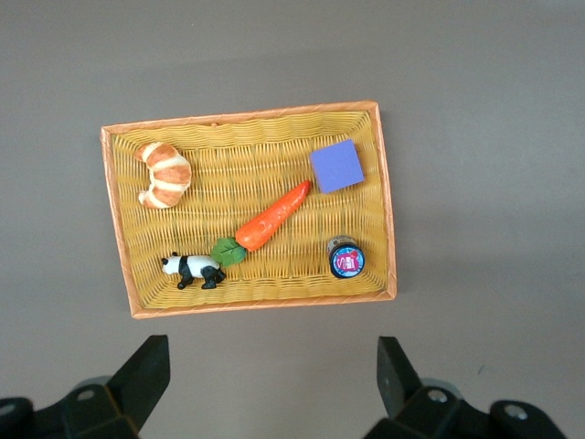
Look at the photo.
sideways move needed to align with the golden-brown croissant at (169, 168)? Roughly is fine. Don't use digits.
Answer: seven inches to the left
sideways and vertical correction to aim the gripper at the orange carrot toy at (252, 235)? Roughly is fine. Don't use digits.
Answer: two inches to the left / zero inches up
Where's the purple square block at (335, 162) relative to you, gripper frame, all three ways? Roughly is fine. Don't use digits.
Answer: three inches to the right / five inches up / thirteen inches forward
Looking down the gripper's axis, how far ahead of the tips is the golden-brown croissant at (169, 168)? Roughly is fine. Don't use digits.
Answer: fourteen inches
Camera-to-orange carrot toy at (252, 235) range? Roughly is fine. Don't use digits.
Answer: twenty-one inches
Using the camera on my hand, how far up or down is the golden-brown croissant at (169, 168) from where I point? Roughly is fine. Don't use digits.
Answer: four inches up
